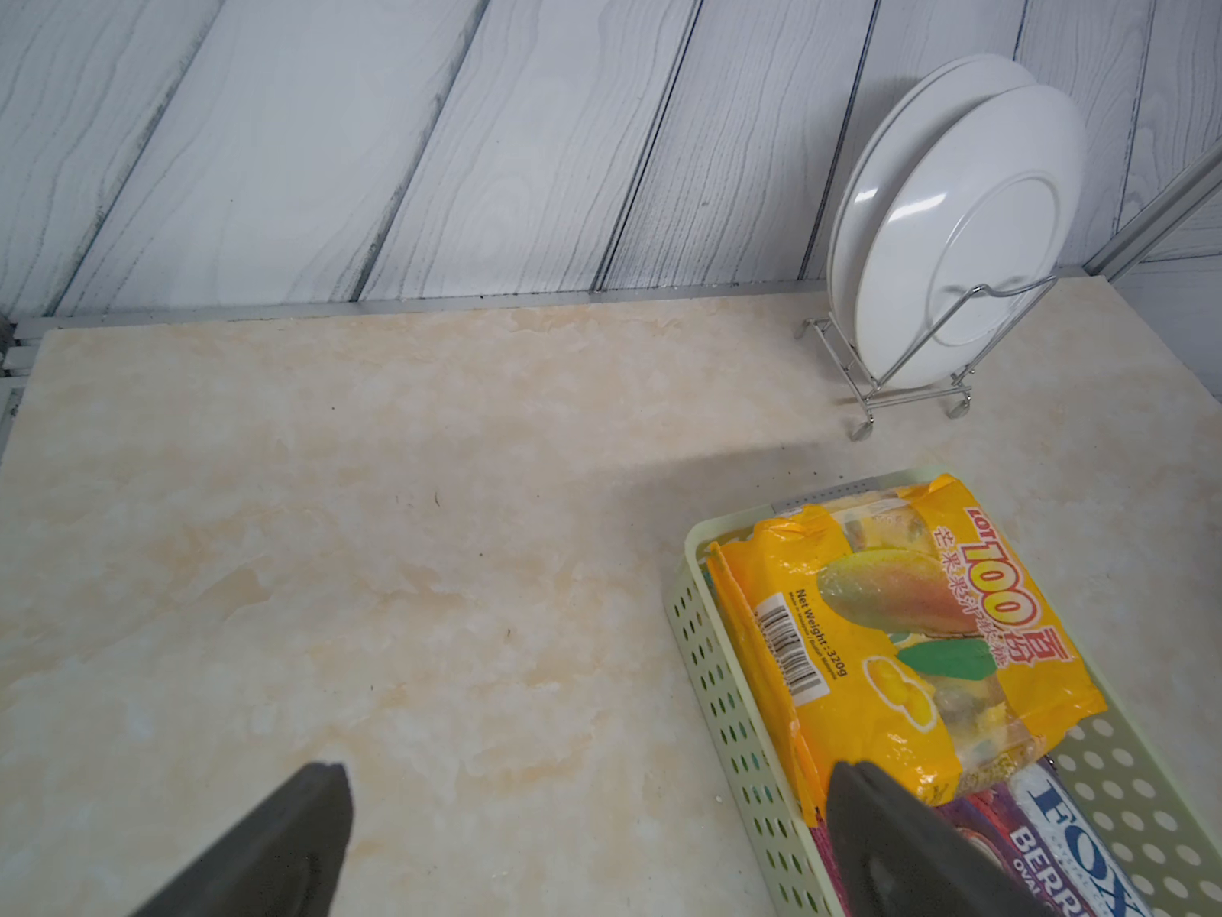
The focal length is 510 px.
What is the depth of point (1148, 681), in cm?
38.3
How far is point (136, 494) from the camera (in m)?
0.347
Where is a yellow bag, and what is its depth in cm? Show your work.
Position in the image: (909, 657)
Edges: (756, 702), (1036, 588)
Span in pixels = √((1036 − 756)² + (702 − 588)²) = 302 px
Physical span ≈ 15.8 cm
Depth = focal length × physical span / span in pixels = 510 × 15.8 / 302 = 26.7 cm
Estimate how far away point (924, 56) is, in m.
0.404
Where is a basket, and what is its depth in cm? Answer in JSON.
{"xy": [1123, 791], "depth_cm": 27.2}
